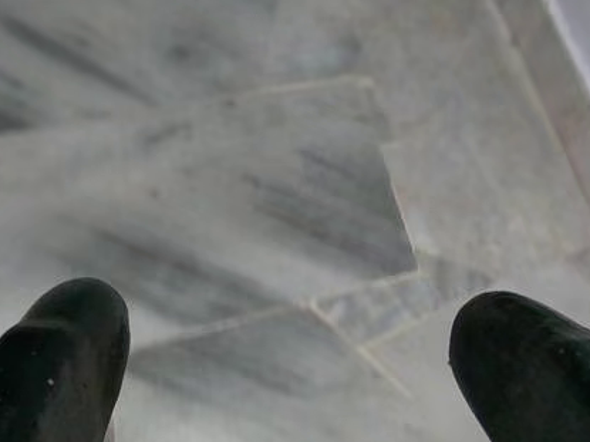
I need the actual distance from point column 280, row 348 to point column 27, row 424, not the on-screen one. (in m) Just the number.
0.667
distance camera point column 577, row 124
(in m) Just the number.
0.946
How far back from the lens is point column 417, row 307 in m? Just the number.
0.787
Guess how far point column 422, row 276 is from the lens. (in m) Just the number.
0.810
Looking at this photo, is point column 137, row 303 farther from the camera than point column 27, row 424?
Yep.
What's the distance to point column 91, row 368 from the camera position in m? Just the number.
0.078
